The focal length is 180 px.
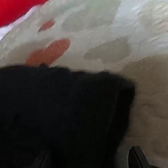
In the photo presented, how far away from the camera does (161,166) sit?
0.375 feet

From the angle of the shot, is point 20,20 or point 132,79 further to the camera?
point 20,20

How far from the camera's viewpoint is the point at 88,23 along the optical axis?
33.6 cm

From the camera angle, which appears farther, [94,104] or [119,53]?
[119,53]

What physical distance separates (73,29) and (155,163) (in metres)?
0.292

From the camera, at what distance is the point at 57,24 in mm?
391

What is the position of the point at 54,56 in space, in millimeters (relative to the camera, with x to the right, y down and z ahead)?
(-48, -46, 295)

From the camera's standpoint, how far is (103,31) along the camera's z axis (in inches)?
11.60

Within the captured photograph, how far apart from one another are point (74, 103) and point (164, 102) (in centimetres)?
8.3

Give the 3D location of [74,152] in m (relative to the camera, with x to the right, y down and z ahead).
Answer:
(-0.007, 0.046, 0.116)

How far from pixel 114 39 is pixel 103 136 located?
7.14 inches

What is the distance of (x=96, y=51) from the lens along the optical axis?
0.845ft

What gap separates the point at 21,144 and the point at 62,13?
0.376 m

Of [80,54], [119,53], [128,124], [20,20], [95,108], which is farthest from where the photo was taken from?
[20,20]

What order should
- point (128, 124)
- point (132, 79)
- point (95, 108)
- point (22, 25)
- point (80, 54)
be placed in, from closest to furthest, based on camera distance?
1. point (95, 108)
2. point (128, 124)
3. point (132, 79)
4. point (80, 54)
5. point (22, 25)

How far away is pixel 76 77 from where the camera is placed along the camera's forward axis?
14.8cm

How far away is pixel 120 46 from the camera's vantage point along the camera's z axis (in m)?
0.244

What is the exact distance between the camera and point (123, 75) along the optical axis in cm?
19.8

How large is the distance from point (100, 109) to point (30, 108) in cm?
6.0

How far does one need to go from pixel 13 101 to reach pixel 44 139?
5.5cm

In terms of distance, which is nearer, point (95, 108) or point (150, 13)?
point (95, 108)

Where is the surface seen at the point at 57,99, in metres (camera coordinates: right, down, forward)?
(-0.020, 0.012, 0.140)

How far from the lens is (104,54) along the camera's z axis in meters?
0.243
